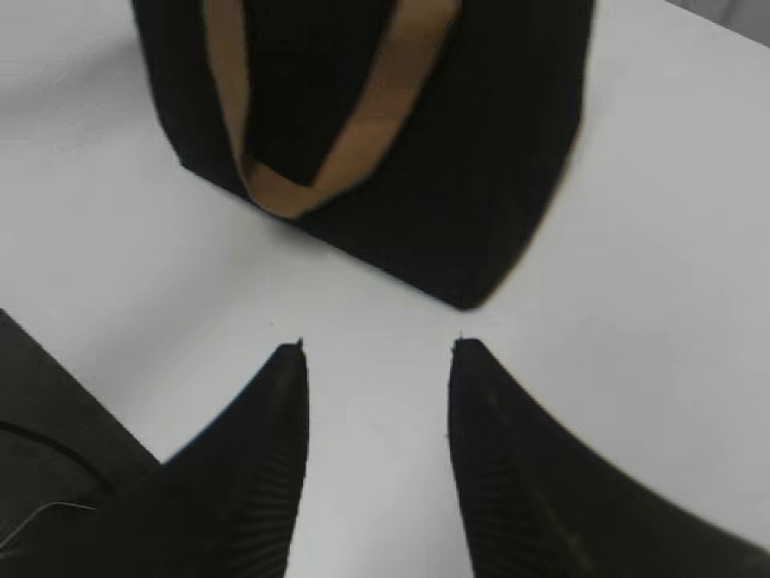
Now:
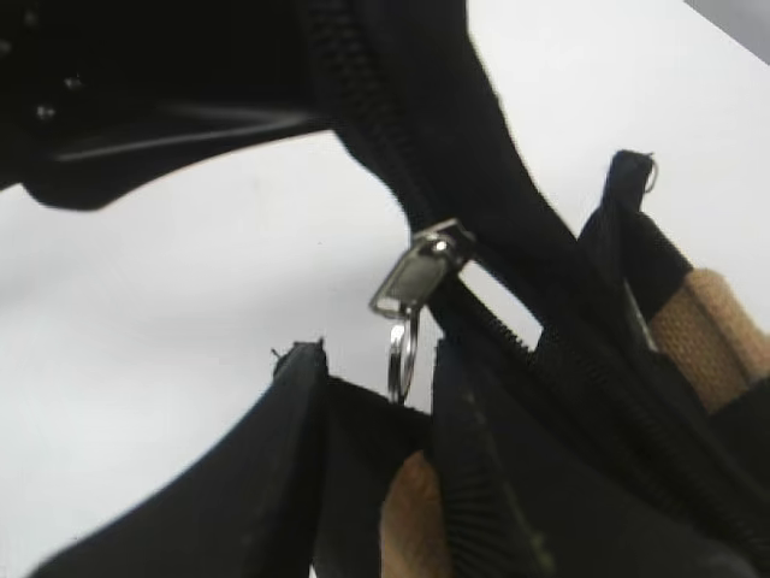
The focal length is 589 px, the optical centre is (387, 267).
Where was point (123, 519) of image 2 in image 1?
on the gripper
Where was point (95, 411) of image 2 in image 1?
[16, 179]
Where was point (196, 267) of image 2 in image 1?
[56, 82]
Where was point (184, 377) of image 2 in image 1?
[77, 142]
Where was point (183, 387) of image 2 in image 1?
[79, 147]
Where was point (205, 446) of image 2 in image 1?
[111, 171]
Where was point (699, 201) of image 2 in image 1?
out of view
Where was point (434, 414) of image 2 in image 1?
on the gripper
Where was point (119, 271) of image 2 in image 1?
out of view
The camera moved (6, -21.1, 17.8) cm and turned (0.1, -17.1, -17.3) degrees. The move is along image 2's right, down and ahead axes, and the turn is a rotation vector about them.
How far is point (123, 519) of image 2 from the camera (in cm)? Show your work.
Match in image 1: it moves with the camera, so can't triangulate
Depth by eye ≈ 6.4 cm
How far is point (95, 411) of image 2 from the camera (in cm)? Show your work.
Match in image 1: (16, 179)
Lens distortion: small
Corrected for the turn = (16, 179) rotated by (-0.1, 17.1, 17.3) degrees = (262, 121)
Parallax in y = 121 − 411 = -290 px
Pixels from centre = 121 − 267 = -146 px
Depth = (focal length × move down − pixels from centre × move ahead) ÷ parallax = (589 × (-21.1) − (-146) × 17.8) ÷ (-290) = (-12427.9 − (-2598.8)) ÷ (-290) = -9829.1 ÷ (-290) = 33.9 cm
